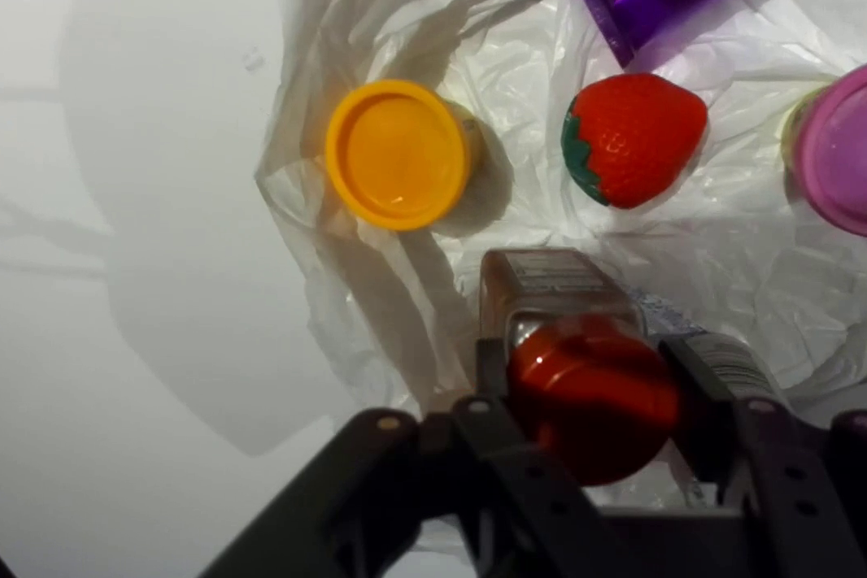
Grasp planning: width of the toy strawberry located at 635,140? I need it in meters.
0.046m

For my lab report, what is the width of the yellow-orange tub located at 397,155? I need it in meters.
0.052m

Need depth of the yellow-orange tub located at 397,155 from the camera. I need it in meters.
0.207m

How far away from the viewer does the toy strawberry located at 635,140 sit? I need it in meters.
0.198m

